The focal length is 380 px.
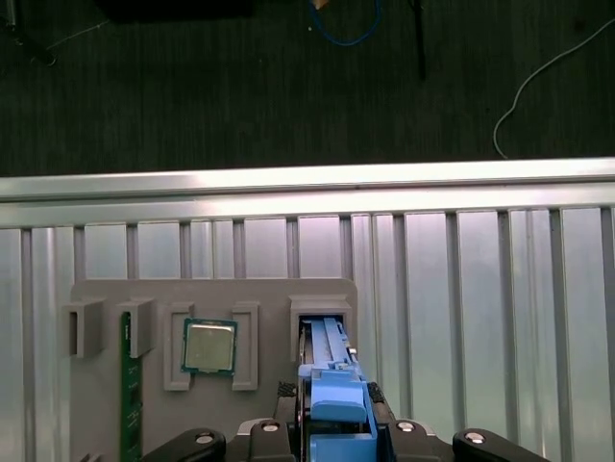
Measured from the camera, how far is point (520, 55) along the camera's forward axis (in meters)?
1.13

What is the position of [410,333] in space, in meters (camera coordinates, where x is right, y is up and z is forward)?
(0.076, -0.072, 0.279)

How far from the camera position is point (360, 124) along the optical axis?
3.640 ft

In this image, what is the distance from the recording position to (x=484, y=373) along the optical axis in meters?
0.28

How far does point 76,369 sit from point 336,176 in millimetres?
234

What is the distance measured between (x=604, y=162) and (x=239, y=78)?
3.308 feet

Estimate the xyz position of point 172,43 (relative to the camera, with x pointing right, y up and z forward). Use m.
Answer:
(-0.397, 0.561, 1.106)

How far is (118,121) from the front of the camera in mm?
1099

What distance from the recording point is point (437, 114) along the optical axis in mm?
1118

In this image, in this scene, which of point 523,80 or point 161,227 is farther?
point 523,80

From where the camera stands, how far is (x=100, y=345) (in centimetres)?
26.6

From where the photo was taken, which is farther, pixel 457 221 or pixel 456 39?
pixel 456 39

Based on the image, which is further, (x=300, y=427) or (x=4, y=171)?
(x=4, y=171)

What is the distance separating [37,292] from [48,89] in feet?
3.62

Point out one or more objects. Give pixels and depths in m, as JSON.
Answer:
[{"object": "blue rail", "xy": [332, 380], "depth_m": 0.135}, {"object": "processor chip", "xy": [209, 347], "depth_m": 0.258}, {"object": "green memory stick", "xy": [126, 386], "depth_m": 0.251}]

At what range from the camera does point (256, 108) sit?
3.624 ft

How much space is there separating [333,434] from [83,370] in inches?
9.06

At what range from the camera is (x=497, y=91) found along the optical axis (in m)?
1.13
